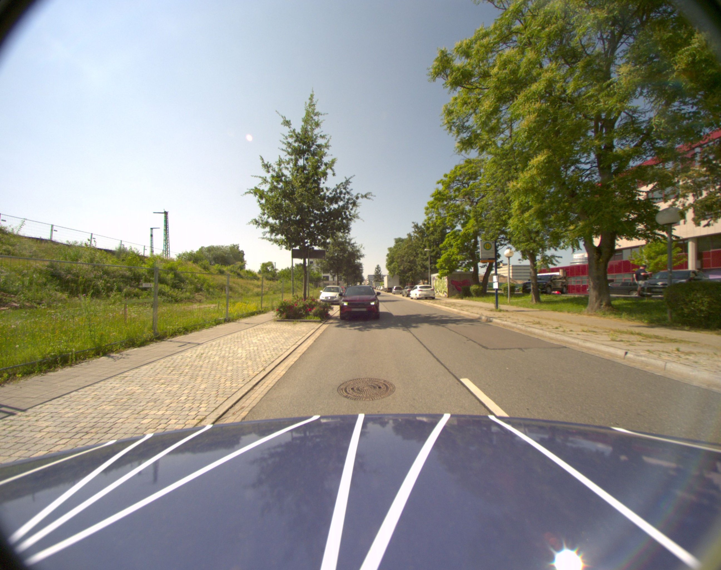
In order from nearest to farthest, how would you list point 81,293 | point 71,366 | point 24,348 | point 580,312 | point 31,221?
point 71,366
point 24,348
point 580,312
point 81,293
point 31,221

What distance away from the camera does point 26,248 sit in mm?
18662

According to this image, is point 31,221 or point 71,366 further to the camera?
point 31,221

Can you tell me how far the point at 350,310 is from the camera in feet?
36.0

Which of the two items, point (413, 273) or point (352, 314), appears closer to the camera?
point (352, 314)

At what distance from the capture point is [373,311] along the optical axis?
11387 mm

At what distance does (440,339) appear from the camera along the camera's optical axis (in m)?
7.52

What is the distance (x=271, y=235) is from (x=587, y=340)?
35.6 ft

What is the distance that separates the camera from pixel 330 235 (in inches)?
509

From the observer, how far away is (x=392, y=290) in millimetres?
53856

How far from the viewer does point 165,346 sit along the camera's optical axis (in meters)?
6.78

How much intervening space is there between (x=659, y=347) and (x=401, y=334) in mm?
6066

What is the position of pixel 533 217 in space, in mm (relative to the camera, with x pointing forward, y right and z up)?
(10409, 7063, 2894)

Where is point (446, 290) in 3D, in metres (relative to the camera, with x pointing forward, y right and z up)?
(28.09, 9.35, -0.25)

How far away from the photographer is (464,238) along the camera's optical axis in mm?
21469

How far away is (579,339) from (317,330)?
7.75 metres

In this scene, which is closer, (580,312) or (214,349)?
(214,349)

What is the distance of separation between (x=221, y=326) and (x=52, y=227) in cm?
2586

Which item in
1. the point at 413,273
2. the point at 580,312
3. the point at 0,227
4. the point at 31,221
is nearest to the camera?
the point at 580,312

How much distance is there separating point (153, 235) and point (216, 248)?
49.1 ft

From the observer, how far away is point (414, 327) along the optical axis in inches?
383

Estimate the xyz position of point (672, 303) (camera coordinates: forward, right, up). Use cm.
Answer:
(732, 896, -46)

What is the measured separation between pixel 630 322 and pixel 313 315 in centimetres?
1167
